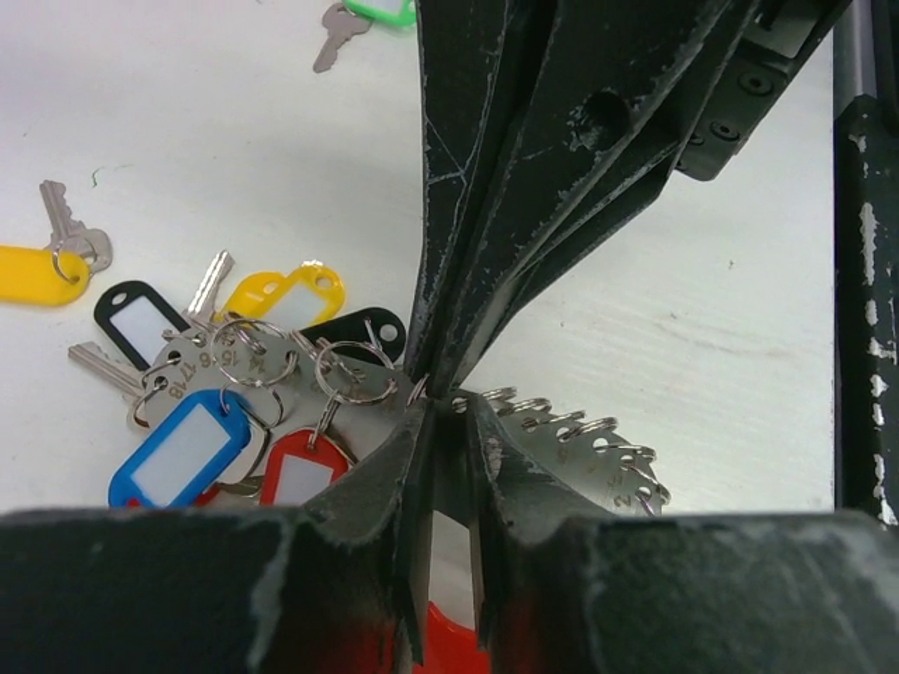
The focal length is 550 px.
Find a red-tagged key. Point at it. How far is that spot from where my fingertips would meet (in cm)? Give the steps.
Where the fingertips would meet: at (449, 406), depth ≈ 14.9 cm
Red-tagged key: at (301, 471), depth ≈ 14.7 cm
Forward = object depth - fingertip depth = 14.7 - 14.9 = -0.2 cm
Right of the fingertips ≈ -4.0 cm
Down from the fingertips ≈ 1.7 cm
Total distance = √(forward² + right² + down²) = √((-0.2)² + (-4.0)² + 1.7²) = 4.4 cm
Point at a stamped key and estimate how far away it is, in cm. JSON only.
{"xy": [342, 24], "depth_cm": 27.8}
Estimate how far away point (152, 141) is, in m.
0.235
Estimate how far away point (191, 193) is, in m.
0.224
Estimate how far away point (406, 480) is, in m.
0.088
